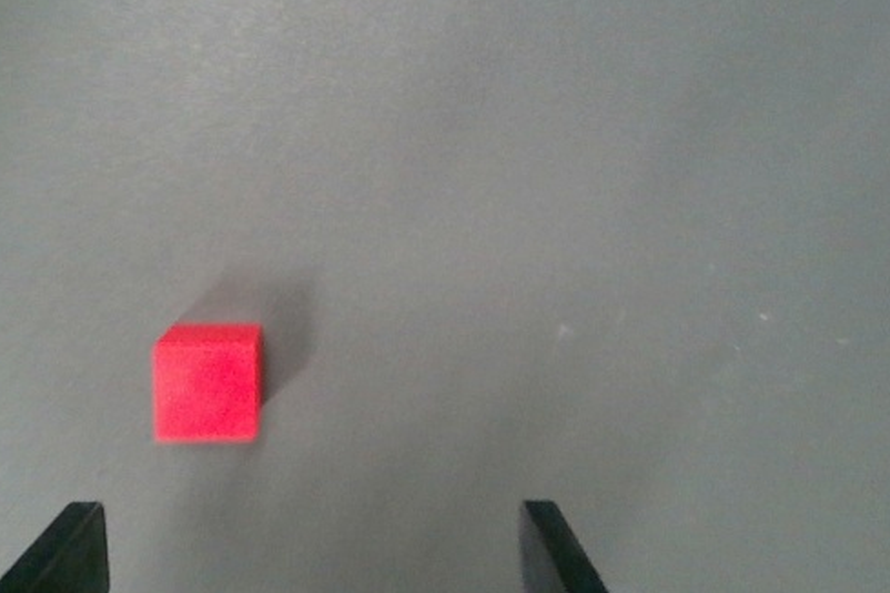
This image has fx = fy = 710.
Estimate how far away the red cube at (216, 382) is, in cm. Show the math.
Real size ≈ 3.5 cm
Edge pixels: (153, 382), (259, 382)
Size in the image = 259 − 153 = 106 px
Depth = focal length × real size ÷ size in the image = 710 × 3.5 ÷ 106 = 23.4 cm
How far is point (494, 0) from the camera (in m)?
0.267
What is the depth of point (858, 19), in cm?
27.5
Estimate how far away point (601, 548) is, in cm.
29.3
